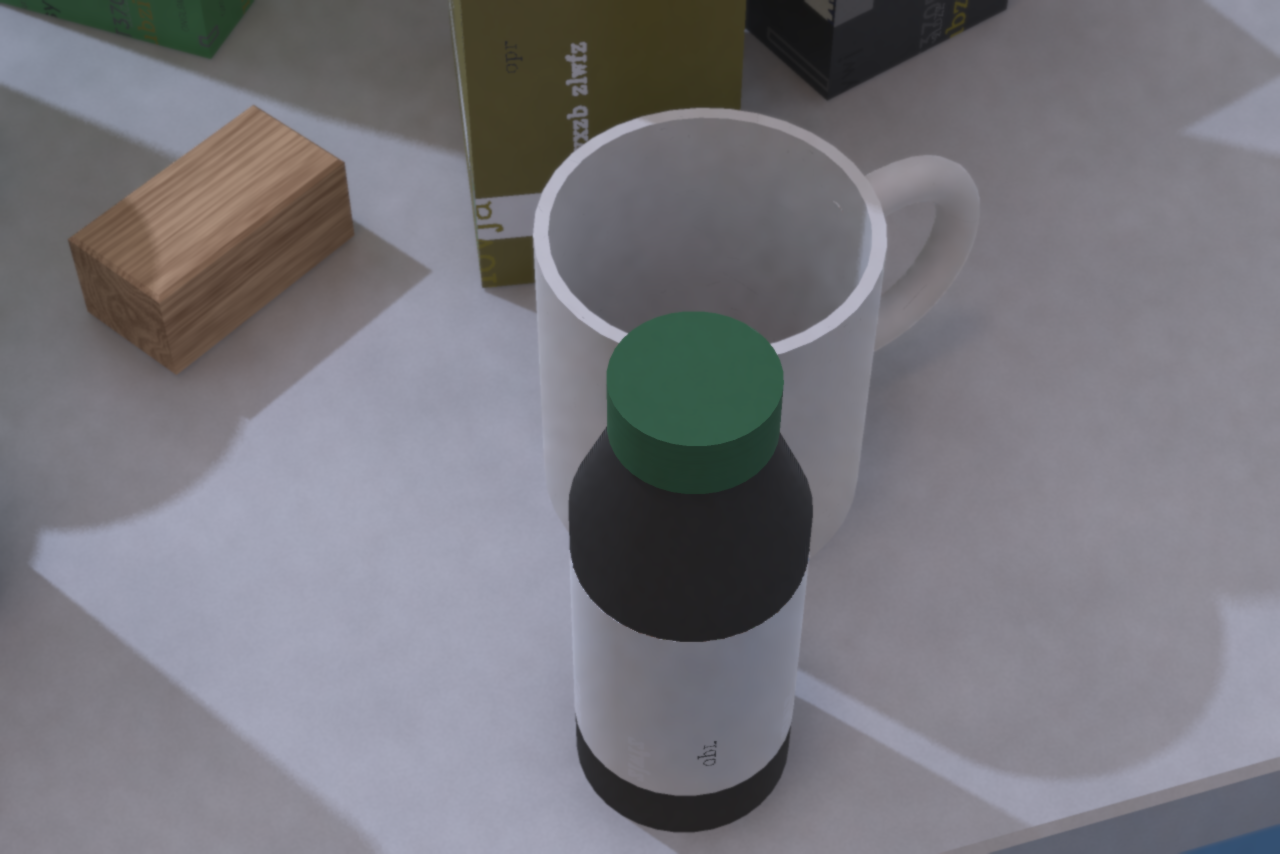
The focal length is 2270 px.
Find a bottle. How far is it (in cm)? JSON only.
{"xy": [688, 577], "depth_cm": 39.3}
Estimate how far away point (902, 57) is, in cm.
60.2
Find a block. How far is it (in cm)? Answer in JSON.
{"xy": [213, 238], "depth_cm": 52.5}
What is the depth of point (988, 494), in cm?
51.3
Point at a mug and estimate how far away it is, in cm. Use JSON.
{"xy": [743, 257], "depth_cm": 51.2}
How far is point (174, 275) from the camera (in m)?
0.518
